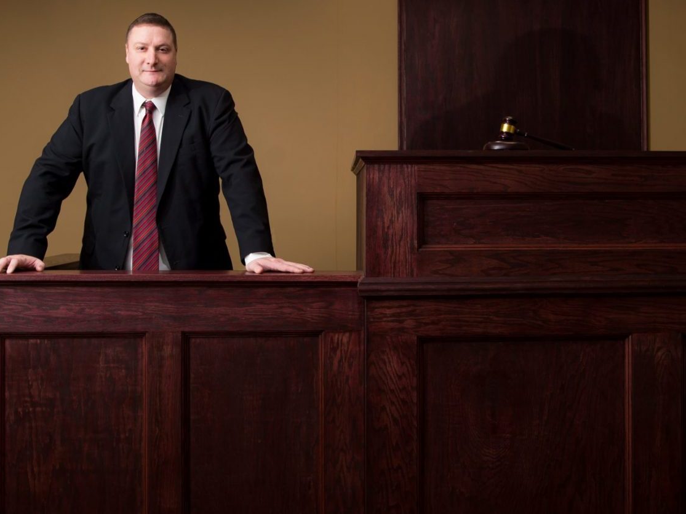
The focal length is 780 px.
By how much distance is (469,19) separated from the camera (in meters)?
3.46

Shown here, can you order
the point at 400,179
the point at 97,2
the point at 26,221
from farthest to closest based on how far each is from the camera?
the point at 97,2 → the point at 26,221 → the point at 400,179

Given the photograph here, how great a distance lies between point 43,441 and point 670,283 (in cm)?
153

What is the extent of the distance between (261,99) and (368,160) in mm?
1701

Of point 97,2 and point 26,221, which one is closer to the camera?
point 26,221

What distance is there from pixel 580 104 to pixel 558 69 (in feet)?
0.62

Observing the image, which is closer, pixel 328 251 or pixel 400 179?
pixel 400 179

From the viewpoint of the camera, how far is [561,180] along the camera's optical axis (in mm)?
1842

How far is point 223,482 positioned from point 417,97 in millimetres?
2097

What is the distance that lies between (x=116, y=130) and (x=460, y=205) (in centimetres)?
108

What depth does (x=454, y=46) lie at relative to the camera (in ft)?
11.4

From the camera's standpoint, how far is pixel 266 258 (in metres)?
2.01

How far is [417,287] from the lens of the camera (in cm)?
183

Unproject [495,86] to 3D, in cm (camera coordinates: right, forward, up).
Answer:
(68, 347, 76)

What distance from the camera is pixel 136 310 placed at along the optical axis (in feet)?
6.10

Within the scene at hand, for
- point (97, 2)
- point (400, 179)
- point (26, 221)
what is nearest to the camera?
point (400, 179)

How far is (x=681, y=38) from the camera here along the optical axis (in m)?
3.49

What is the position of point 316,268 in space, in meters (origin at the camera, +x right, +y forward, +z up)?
(-0.12, 3.53, -0.05)

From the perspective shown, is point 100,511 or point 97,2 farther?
point 97,2

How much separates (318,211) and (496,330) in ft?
5.63

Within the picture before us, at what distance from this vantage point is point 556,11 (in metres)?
3.48

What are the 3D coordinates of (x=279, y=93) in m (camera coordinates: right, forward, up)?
(-0.28, 3.41, 0.71)

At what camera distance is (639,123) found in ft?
11.5
